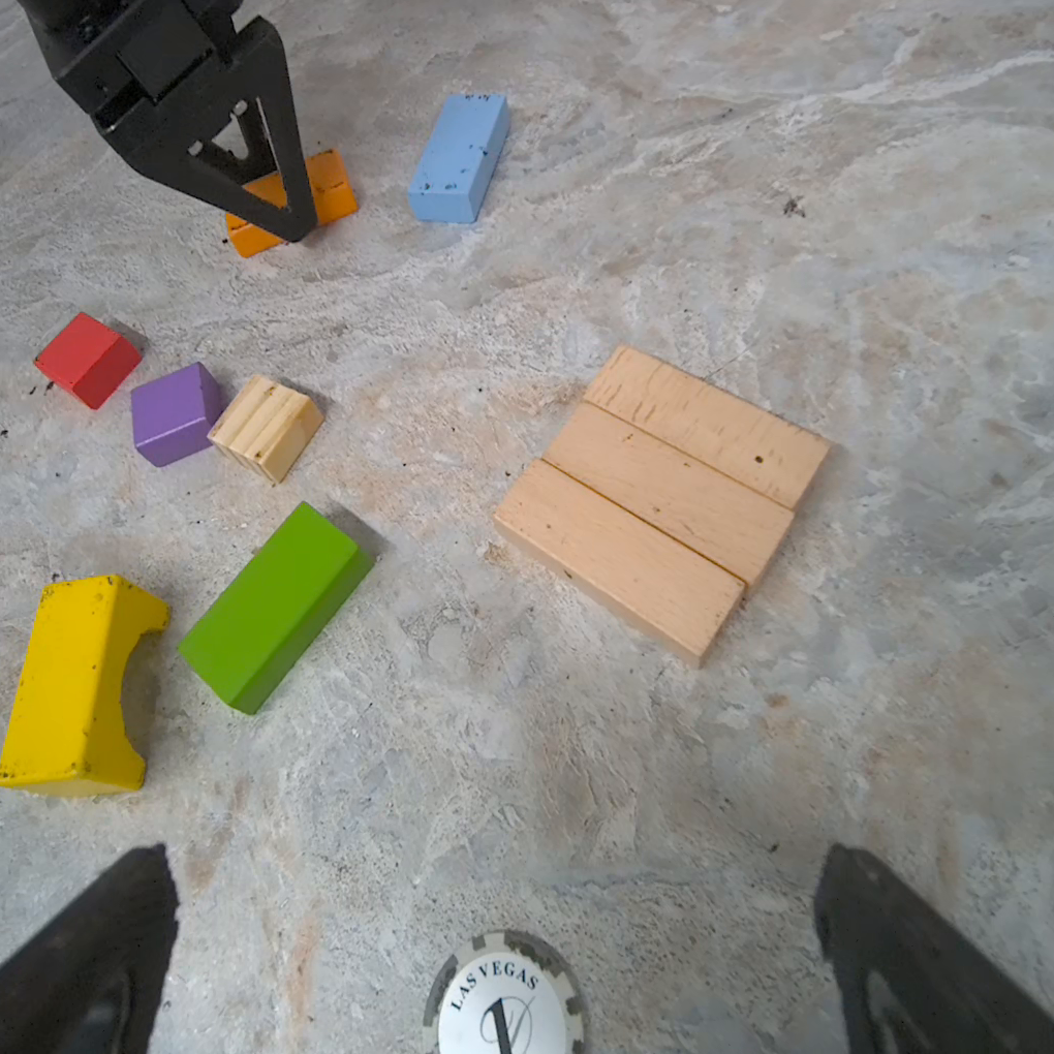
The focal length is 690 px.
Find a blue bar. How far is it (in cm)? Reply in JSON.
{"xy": [457, 160], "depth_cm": 30.1}
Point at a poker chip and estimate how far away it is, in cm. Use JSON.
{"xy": [506, 998], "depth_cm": 17.4}
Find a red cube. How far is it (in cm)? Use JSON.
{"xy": [85, 357], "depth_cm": 29.3}
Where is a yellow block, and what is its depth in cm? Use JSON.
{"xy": [74, 685], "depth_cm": 21.0}
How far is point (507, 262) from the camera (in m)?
0.29
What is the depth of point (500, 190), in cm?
31.0
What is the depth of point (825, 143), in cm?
28.4
